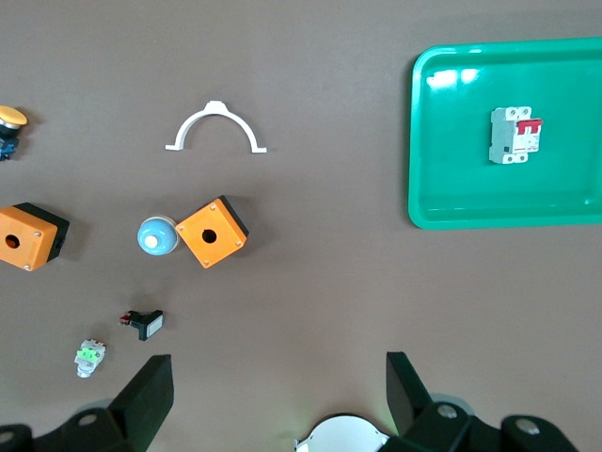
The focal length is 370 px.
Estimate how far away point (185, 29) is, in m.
0.52
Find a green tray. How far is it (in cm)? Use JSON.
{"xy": [461, 190], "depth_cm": 57.6}
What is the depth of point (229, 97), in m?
0.54
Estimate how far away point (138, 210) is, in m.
0.59
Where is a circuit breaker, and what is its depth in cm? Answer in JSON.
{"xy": [514, 131], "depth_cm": 48.8}
